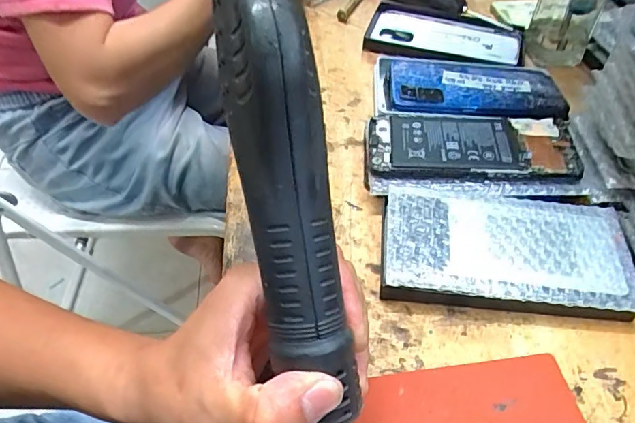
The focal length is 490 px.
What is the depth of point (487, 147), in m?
0.38
